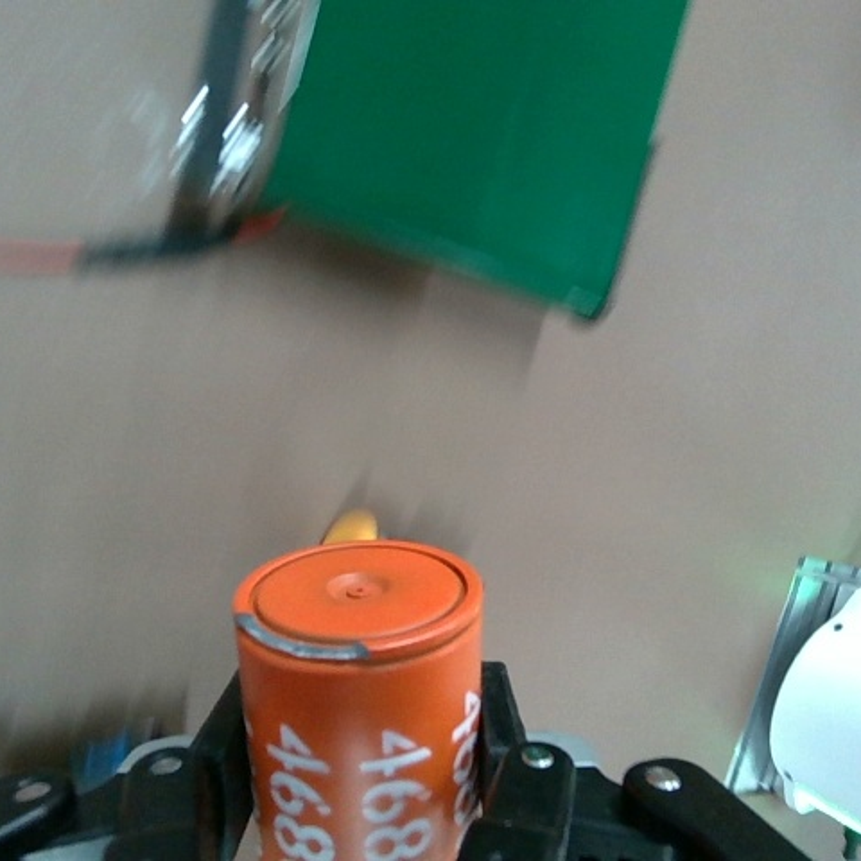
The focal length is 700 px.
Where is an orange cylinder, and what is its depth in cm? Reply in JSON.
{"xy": [357, 635], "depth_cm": 11.3}
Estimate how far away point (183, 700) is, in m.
0.314
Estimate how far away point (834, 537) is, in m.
0.530
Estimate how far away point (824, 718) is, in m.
0.492
